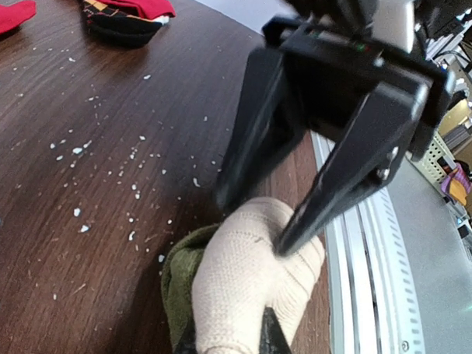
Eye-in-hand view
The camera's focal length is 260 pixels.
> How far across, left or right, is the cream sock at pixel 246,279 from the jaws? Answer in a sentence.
The TCP must translate sideways to align with the cream sock at pixel 246,279, by 0.2 in to the right.
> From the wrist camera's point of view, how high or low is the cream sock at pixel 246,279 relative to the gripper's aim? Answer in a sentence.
The up/down offset of the cream sock at pixel 246,279 from the tool axis, in the gripper frame, is 0.9 in up.
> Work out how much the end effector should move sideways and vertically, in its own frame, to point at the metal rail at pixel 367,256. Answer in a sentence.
It's 4.8 in to the right and 2.3 in down in the gripper's frame.
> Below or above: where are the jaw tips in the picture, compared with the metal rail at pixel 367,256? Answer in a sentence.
In the picture, the jaw tips are below the metal rail at pixel 367,256.
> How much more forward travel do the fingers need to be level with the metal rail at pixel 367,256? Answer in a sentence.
Along the gripper's pointing direction, the metal rail at pixel 367,256 lies ahead of the fingertips by 4.0 in.
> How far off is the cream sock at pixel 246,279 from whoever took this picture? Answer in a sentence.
From where the picture was taken, the cream sock at pixel 246,279 is about 3.3 in away.
